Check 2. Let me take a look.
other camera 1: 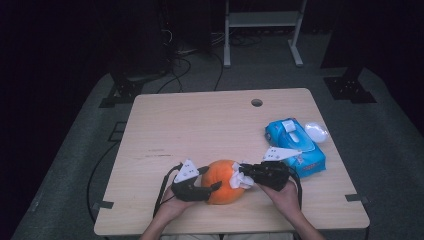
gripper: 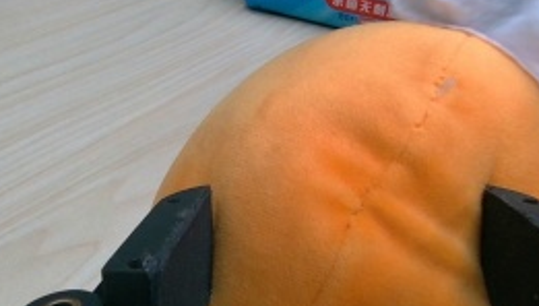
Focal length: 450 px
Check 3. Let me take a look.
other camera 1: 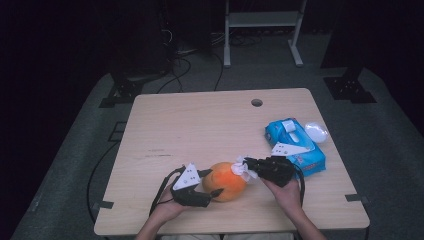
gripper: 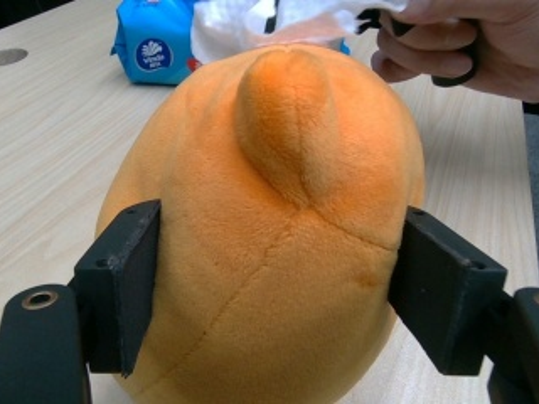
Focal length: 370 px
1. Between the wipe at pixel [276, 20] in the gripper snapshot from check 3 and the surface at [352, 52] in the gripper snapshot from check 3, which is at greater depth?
the surface at [352, 52] in the gripper snapshot from check 3
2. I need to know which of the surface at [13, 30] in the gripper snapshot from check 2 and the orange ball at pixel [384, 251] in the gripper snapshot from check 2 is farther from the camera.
the surface at [13, 30] in the gripper snapshot from check 2
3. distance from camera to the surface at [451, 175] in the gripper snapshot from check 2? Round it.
8 centimeters
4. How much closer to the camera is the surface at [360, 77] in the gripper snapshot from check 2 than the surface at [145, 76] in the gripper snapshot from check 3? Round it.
24 centimeters
